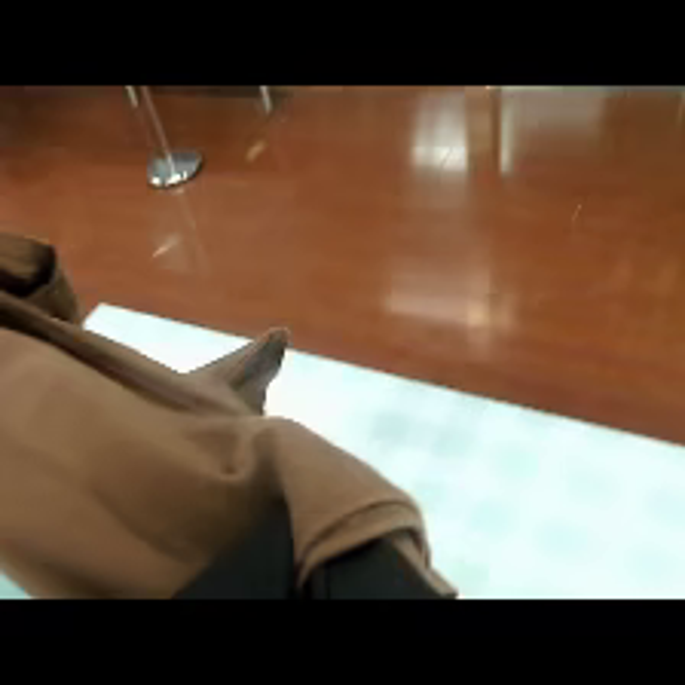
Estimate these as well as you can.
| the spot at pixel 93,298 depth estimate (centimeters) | 112 |
